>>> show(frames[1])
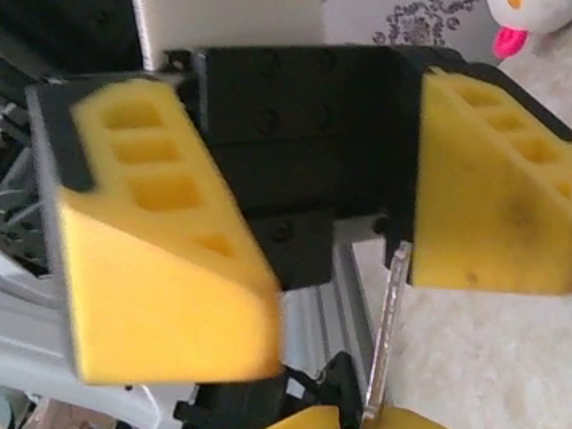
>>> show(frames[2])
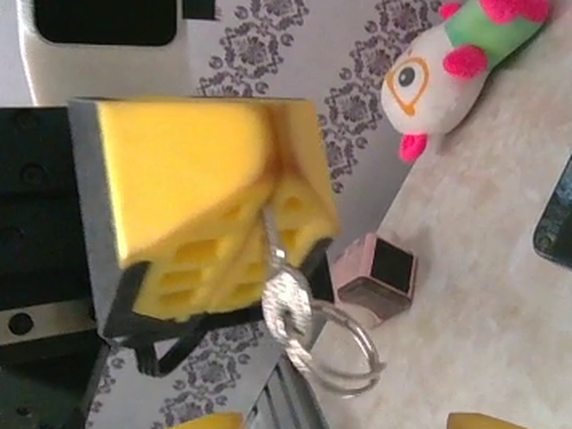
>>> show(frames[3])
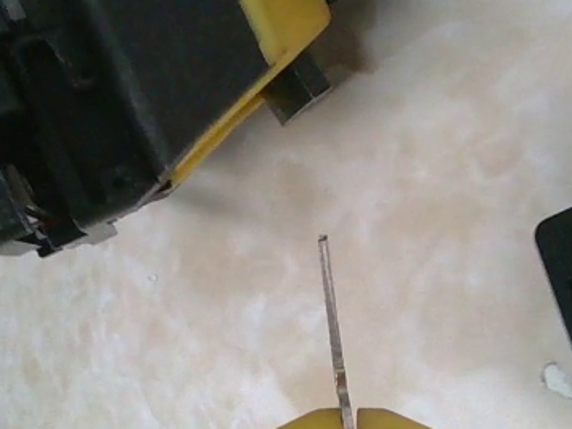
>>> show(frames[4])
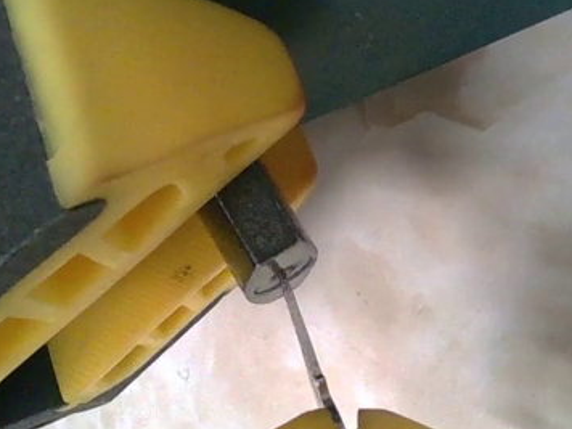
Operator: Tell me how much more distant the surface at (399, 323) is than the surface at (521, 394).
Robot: about 26 millimetres
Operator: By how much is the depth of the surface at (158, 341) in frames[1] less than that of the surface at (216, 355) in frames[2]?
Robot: 672 millimetres
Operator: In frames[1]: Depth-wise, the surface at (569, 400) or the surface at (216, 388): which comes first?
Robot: the surface at (569, 400)
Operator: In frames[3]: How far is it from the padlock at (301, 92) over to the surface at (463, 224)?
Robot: about 59 millimetres
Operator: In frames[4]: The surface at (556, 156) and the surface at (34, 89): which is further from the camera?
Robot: the surface at (556, 156)
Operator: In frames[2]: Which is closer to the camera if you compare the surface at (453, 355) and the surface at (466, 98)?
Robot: the surface at (453, 355)
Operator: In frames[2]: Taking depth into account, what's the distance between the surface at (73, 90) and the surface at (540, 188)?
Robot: about 371 millimetres
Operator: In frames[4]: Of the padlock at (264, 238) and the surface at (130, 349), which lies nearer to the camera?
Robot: the padlock at (264, 238)
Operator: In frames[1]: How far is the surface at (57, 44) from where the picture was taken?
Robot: about 209 millimetres
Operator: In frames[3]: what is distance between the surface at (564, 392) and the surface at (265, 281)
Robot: about 109 millimetres
